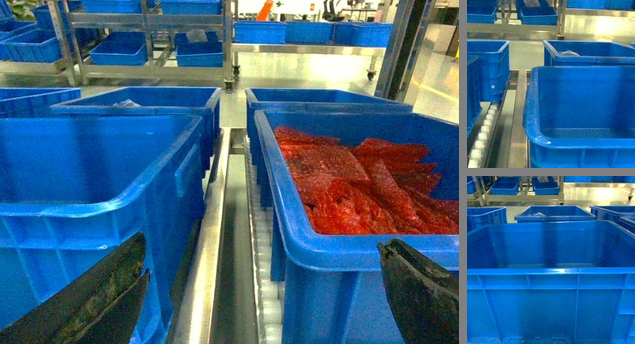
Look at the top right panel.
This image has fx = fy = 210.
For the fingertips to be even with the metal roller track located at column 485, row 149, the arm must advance 282 millimetres.
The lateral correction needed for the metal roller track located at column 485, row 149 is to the left.
